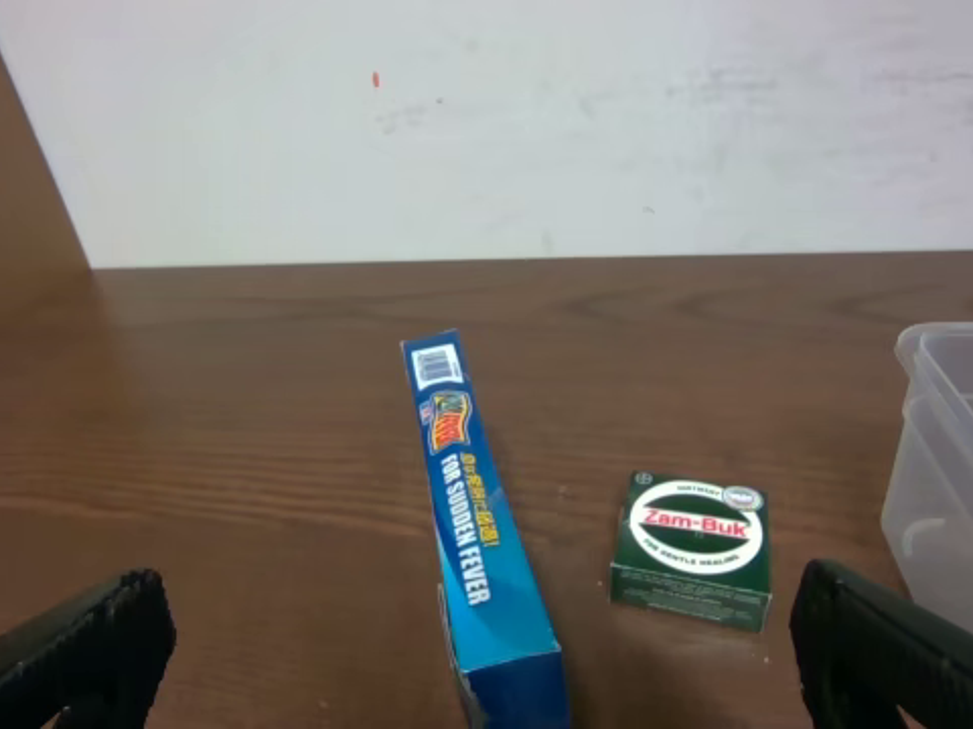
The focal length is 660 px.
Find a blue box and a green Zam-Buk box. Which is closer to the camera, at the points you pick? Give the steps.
Blue box: pixel (503, 644), depth ≈ 15.8 cm
Green Zam-Buk box: pixel (692, 555), depth ≈ 27.2 cm
Compare the depths: 15.8 < 27.2
Closer: blue box
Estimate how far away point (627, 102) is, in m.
0.519
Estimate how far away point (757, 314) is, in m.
0.487
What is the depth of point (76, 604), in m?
0.077
